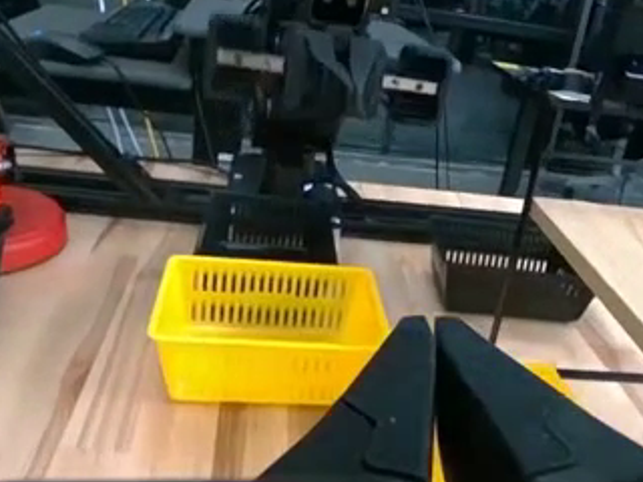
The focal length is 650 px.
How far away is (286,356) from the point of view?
416 millimetres

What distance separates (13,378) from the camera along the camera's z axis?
44.1 centimetres

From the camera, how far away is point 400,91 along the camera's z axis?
52.9 centimetres

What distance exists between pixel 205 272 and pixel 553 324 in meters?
0.316

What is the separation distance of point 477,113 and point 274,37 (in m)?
3.241

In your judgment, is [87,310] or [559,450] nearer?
[559,450]

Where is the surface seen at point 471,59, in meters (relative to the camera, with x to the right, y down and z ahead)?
(0.822, -0.996, 3.492)

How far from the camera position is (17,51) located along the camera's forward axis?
0.655 meters

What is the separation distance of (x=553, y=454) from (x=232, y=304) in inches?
18.37

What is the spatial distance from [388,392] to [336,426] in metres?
0.010

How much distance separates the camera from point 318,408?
44.4 cm

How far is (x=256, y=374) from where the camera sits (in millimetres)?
424

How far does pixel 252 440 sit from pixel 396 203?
437 millimetres

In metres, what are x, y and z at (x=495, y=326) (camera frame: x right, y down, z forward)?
(0.151, 0.074, 0.557)

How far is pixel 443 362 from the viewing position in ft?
0.284

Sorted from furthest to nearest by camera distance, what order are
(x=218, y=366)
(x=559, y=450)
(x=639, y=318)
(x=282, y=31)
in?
(x=282, y=31), (x=218, y=366), (x=639, y=318), (x=559, y=450)

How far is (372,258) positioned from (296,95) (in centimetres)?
22.2

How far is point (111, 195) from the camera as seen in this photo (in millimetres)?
714

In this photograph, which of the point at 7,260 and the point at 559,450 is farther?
the point at 7,260

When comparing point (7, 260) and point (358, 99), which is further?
point (7, 260)

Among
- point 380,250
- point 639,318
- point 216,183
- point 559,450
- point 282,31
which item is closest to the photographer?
point 559,450

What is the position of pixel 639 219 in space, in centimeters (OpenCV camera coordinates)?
(21.8, -1.4, 42.8)

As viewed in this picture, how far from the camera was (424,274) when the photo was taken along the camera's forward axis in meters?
0.651
